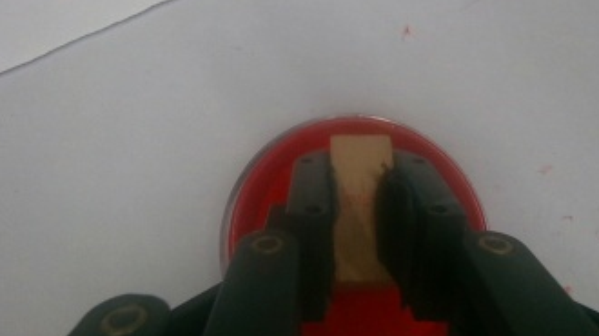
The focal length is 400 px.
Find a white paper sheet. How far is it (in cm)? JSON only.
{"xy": [26, 2], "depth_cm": 13.7}
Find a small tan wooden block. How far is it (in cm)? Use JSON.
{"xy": [360, 151], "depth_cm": 9.7}
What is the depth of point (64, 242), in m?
0.118
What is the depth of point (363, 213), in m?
0.093
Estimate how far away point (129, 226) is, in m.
0.121
